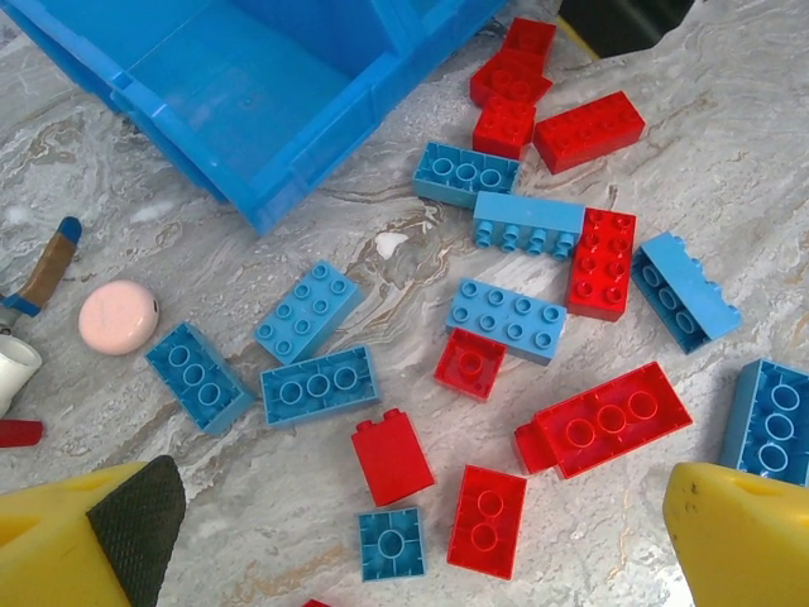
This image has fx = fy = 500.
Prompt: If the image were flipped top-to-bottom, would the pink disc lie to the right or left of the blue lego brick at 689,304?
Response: Left

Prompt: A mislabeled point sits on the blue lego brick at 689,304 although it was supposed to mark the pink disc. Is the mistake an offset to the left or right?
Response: Right

